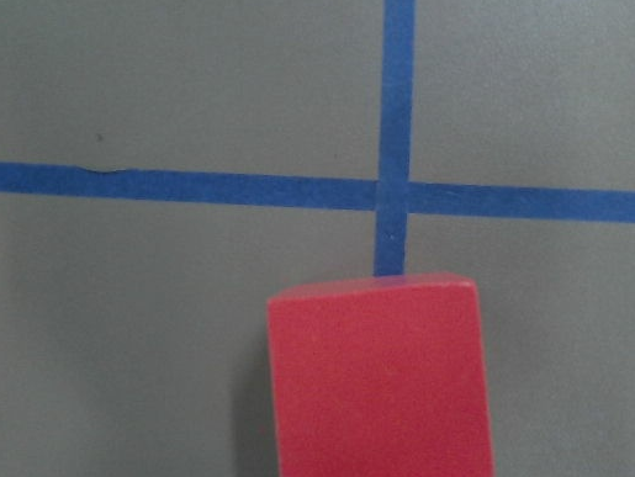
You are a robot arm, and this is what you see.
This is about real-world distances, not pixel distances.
Based on this photo, what's the distance between the spot at 147,429 and the spot at 439,329?
=> 11.0 centimetres.
Based on this photo, what's the distance between the spot at 525,418 and the spot at 0,78?
=> 20.5 centimetres.
Based on this photo, what's the distance between the spot at 381,221 and the spot at 566,470?
=> 9.9 centimetres.
